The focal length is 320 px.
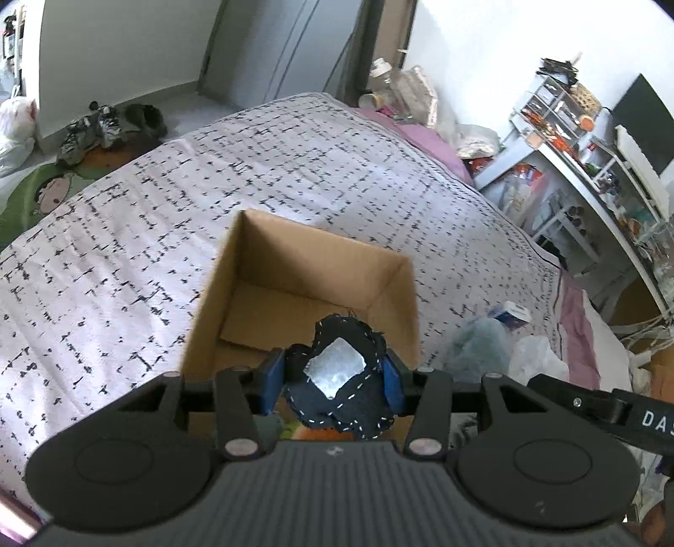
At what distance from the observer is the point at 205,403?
86 mm

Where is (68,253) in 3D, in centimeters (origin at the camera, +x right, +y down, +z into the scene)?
(-26.8, -2.8, 23.0)

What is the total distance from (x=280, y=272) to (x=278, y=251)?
0.026 metres

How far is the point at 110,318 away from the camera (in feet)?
0.754

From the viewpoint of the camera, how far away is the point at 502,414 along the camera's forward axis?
6.7cm

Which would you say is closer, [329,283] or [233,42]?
[329,283]

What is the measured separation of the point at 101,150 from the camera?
34.22 inches

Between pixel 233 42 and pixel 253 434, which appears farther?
pixel 233 42

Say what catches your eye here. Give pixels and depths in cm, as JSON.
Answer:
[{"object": "cluttered white shelf", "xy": [590, 168], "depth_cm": 76.5}, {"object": "open cardboard box", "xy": [303, 269], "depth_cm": 28.5}]

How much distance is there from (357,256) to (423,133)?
0.655 metres

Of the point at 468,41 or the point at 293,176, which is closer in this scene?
the point at 293,176

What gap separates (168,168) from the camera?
0.346 meters

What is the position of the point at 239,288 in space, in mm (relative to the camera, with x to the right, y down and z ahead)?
(-93, 7, 297)

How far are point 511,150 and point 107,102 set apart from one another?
4.975ft

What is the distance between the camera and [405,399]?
95mm

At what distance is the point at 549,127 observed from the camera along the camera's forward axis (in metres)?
0.716

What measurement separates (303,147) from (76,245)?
0.387 metres

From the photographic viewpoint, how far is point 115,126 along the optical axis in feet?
2.838
